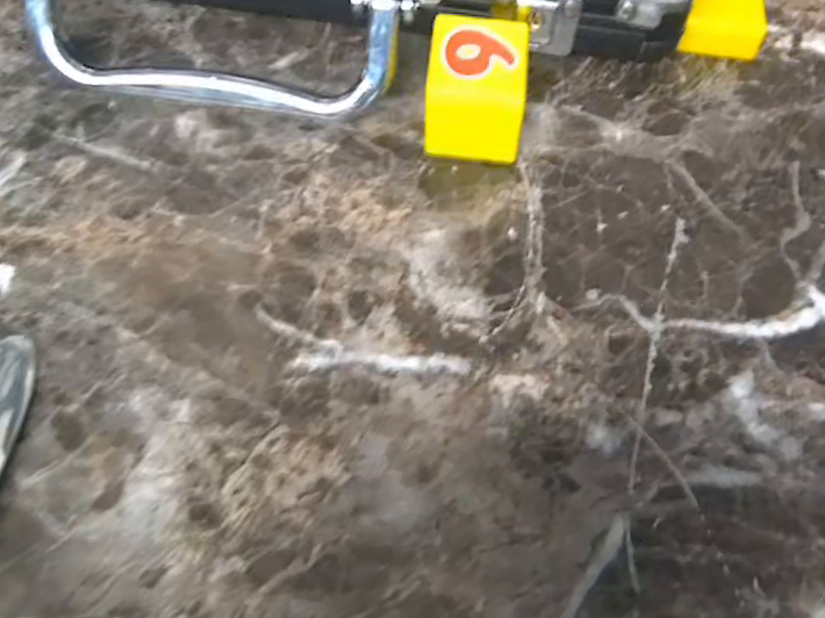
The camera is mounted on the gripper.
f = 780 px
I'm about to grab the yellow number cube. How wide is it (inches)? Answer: ~1.1 inches.
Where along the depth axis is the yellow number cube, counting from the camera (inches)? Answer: ~8.4 inches.
